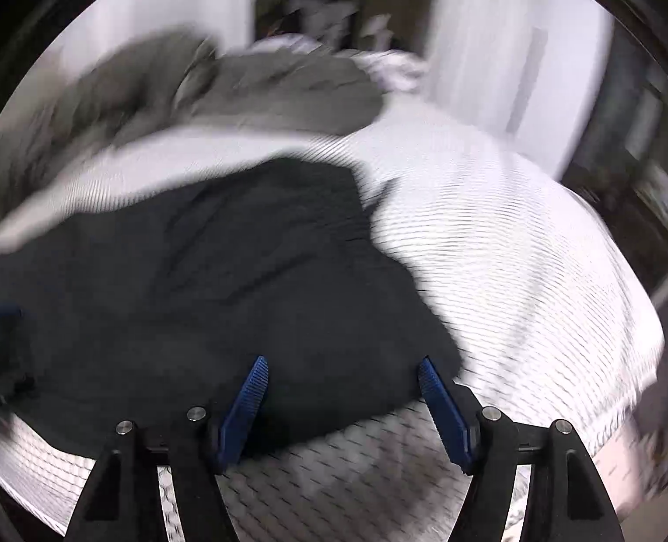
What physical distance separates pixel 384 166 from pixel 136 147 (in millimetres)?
507

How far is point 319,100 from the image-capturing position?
46.9 cm

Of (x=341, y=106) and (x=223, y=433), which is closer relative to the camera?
(x=223, y=433)

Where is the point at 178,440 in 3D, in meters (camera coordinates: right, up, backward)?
(-0.042, -0.045, -0.052)

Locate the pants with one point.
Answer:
[209,288]

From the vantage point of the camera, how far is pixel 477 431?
2.23 inches

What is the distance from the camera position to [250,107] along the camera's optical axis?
0.437 m

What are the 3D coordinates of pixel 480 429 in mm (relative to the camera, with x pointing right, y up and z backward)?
(41, -44, -57)

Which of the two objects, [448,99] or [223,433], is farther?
[448,99]

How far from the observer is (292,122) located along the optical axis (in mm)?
407

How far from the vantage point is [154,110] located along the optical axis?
46.8 cm

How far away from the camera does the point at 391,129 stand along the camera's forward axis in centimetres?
40.5

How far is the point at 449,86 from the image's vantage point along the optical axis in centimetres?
128.3

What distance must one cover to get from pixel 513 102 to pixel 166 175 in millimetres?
1786

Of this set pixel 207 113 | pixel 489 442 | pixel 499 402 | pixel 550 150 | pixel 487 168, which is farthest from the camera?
pixel 550 150

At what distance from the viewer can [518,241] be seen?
0.197m

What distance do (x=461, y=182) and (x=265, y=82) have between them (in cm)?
55.8

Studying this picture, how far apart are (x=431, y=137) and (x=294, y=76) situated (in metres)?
0.454
